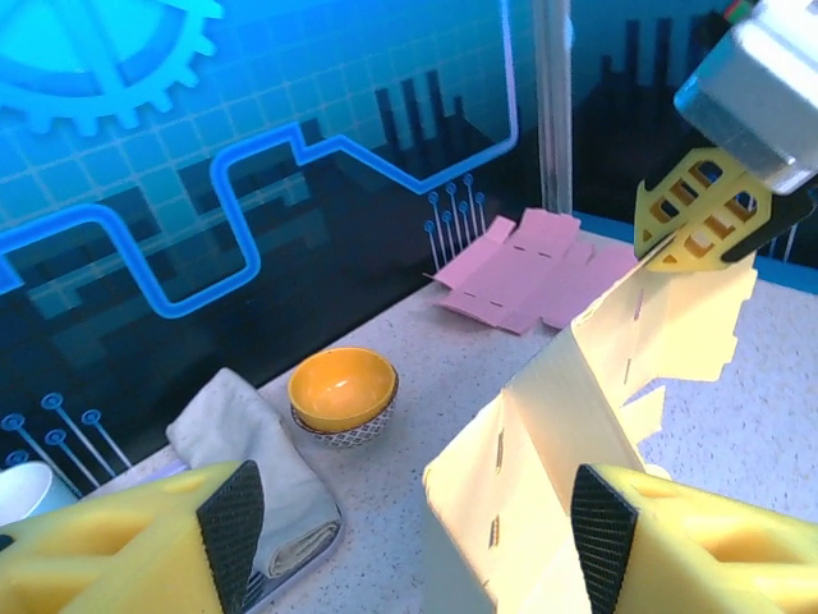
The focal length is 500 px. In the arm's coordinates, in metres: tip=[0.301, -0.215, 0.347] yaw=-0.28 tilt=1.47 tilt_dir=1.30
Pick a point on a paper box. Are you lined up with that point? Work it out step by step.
Paper box: pixel (499, 549)
Where the gripper would land if lowered vertically: below the image
Offset right in the image ~ 0.014 m
Offset up in the image ~ 0.060 m
Image right, in the arm's axes = (cos(yaw), sin(yaw)) = (cos(-0.28), sin(-0.28)) = (0.961, -0.276)
Image up, in the arm's axes = (-sin(yaw), cos(yaw)) = (0.276, 0.961)
Move = offset right * image right + offset up * image up = 0.014 * (0.961, -0.276) + 0.060 * (0.276, 0.961) = (0.030, 0.054) m
Target = tip + move = (0.301, -0.215) + (0.030, 0.054) = (0.331, -0.161) m
Distance to move = sqrt(0.030**2 + 0.054**2) = 0.062 m
Lined up (within 0.02 m)? 0.062 >= 0.02, so no
